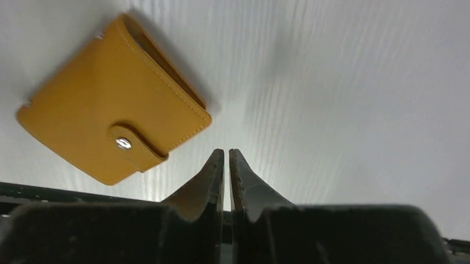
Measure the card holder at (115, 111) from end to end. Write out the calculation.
Physical span ≈ 7.9 cm
Endpoints: (68, 62), (161, 161)
Span in pixels = √((161 − 68)² + (161 − 62)²) = 136 px
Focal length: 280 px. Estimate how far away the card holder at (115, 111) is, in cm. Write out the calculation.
Depth = focal length × physical span ÷ span in pixels = 280 × 7.9 ÷ 136 = 16.3 cm
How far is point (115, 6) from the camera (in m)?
0.15
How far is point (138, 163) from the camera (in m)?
0.18
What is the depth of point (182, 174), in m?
0.21
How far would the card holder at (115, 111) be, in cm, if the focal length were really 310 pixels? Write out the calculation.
Depth = focal length × physical span ÷ span in pixels = 310 × 7.9 ÷ 136 = 18.0 cm
